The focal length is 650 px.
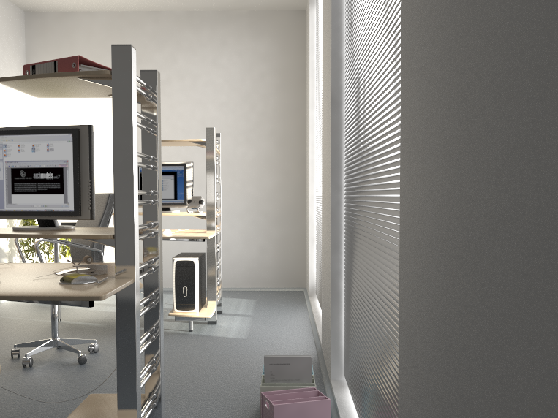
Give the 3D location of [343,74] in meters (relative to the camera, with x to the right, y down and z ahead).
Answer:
(0.33, -0.69, 3.38)

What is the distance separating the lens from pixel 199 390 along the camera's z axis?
3.39 metres

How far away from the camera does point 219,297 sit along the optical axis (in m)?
5.61

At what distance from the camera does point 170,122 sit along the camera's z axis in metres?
6.98

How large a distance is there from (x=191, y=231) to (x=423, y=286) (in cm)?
437

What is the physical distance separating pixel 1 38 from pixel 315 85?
10.2 ft

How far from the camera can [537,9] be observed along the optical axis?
25.4 inches

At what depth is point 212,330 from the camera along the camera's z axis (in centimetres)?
491

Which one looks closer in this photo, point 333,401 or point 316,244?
point 333,401

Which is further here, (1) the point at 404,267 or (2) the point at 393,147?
(2) the point at 393,147

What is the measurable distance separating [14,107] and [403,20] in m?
6.13

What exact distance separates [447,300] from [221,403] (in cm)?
240

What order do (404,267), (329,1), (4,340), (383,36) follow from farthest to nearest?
1. (4,340)
2. (329,1)
3. (383,36)
4. (404,267)

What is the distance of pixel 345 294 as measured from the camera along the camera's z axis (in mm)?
3323

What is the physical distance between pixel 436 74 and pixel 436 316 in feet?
1.29

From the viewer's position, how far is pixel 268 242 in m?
7.00

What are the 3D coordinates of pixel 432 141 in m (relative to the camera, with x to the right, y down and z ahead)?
(0.26, -0.11, 1.09)

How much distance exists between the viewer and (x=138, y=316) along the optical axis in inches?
93.8

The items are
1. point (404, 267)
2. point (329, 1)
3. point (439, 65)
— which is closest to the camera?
point (439, 65)

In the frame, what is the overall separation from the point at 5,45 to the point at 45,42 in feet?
1.84

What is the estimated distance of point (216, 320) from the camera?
5.20 m

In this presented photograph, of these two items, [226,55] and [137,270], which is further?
[226,55]

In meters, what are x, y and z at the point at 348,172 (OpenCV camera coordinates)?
(0.34, -0.18, 3.17)
